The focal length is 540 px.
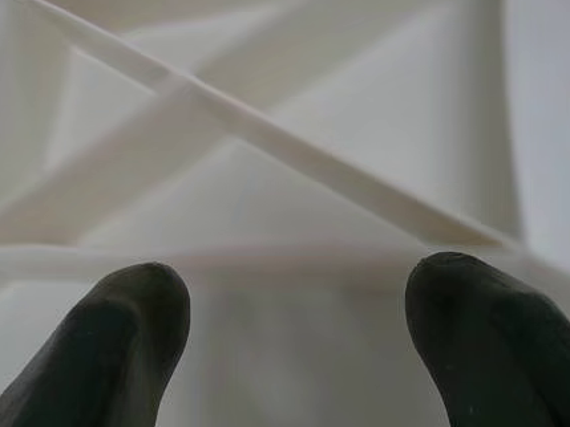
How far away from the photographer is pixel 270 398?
4.48 inches

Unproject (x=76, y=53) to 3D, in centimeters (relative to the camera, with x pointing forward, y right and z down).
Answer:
(18.7, -7.3, -5.6)

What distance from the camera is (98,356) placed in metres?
0.064

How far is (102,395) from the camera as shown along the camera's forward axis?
60 mm

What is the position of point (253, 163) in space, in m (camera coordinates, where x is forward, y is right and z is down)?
(0.148, -0.009, -0.014)

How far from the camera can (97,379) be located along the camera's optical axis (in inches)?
2.41

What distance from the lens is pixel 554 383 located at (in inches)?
2.44

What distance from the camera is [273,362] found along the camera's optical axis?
11.9 centimetres

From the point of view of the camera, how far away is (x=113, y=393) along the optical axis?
61 mm

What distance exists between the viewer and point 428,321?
0.303ft

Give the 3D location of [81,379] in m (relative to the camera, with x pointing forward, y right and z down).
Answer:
(0.061, -0.024, 0.020)

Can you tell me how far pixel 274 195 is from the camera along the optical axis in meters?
0.141
